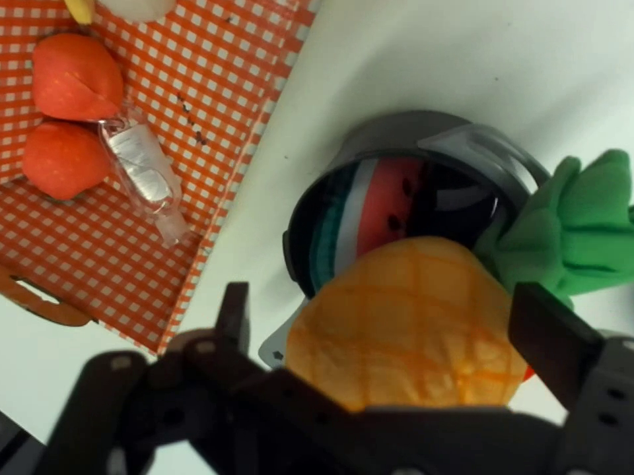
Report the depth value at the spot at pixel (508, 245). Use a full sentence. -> Measured from the camera, the spot at pixel (508, 245) is 19.3 cm away.
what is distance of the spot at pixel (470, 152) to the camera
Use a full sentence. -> Seen from the camera, the spot at pixel (470, 152) lies at a depth of 20.3 cm.
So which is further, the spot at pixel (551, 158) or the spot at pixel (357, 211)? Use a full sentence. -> Out of the spot at pixel (551, 158) and the spot at pixel (357, 211), the one further from the camera is the spot at pixel (551, 158).
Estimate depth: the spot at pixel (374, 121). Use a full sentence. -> The image puts the spot at pixel (374, 121) at a depth of 28.5 cm.
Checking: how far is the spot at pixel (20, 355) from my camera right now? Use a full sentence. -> Seen from the camera, the spot at pixel (20, 355) lies at a depth of 50.9 cm.
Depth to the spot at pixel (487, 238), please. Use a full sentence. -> From the lens, the spot at pixel (487, 238) is about 20.6 cm away.
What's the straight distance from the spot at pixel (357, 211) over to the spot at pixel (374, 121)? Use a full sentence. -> The estimated distance from the spot at pixel (374, 121) to the spot at pixel (357, 211) is 7.6 cm.
